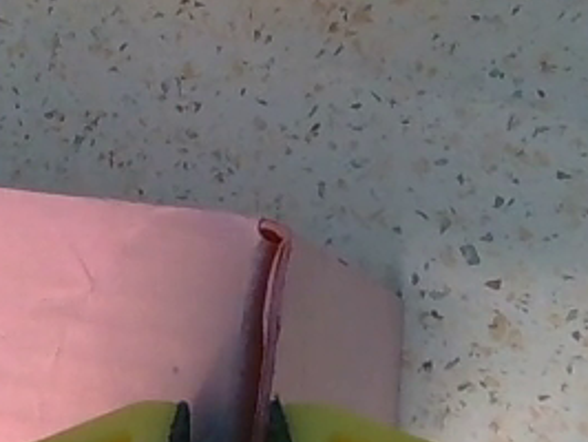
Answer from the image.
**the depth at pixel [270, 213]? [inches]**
8.0 inches.

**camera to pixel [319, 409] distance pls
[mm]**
90 millimeters.

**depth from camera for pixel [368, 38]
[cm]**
20.1 centimeters.

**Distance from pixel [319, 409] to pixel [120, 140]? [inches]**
5.5 inches.

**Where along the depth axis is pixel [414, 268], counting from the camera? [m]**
0.192 meters.

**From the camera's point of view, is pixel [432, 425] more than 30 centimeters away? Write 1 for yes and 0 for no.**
0

